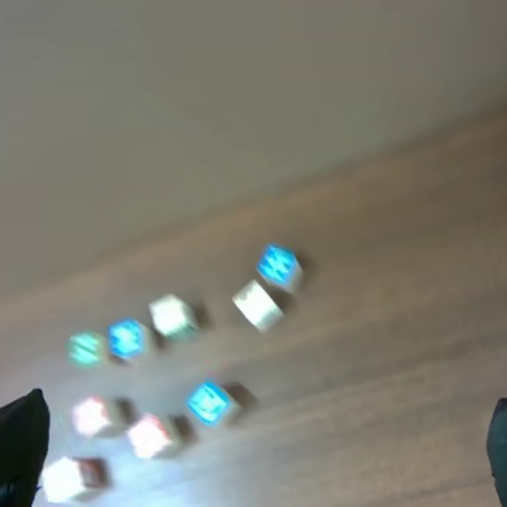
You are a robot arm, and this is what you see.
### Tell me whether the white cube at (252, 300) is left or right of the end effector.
left

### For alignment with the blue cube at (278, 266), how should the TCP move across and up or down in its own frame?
right: 0.7 cm and down: 13.6 cm

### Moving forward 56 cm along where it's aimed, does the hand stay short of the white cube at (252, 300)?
no

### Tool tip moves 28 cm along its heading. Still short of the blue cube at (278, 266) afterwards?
yes

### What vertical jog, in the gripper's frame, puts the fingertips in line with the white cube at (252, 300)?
down: 16.3 cm

